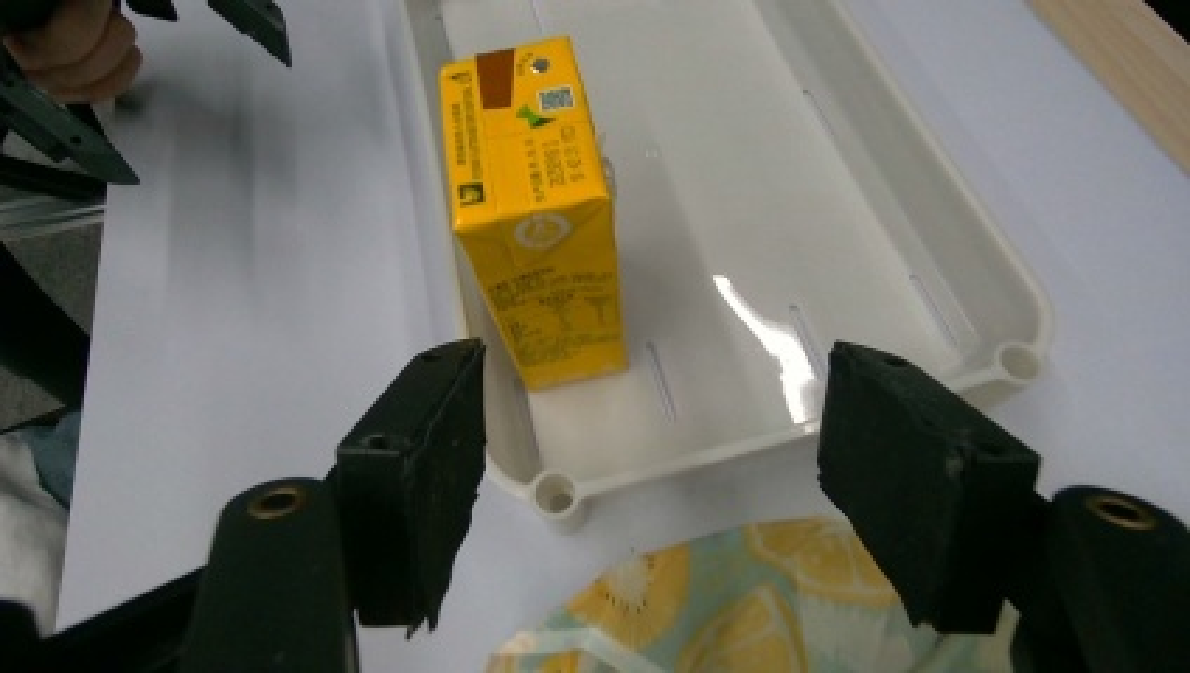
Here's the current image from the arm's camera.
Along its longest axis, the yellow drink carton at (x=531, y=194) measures 11.6 centimeters.
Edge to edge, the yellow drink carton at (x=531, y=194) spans 4.0 centimeters.
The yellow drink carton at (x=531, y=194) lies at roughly 15.5 centimeters from the camera.
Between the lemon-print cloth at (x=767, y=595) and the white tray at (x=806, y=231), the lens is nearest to the lemon-print cloth.
